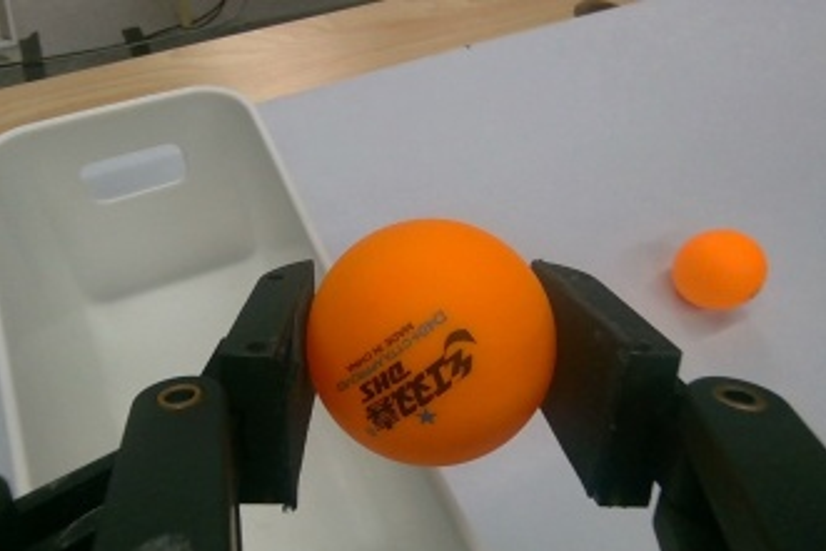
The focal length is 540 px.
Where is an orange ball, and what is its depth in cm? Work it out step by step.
Pixel: (722, 260)
Edge pixels: (719, 230), (719, 307)
Apparent size = 307 - 230 = 77 px
Real size ≈ 3.8 cm
Depth = focal length · real size / apparent size = 540 · 3.8 / 77 = 26.6 cm
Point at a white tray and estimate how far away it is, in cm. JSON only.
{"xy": [136, 205], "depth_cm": 23.3}
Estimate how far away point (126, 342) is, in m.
0.254
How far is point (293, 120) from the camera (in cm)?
34.1
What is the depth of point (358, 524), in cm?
21.9
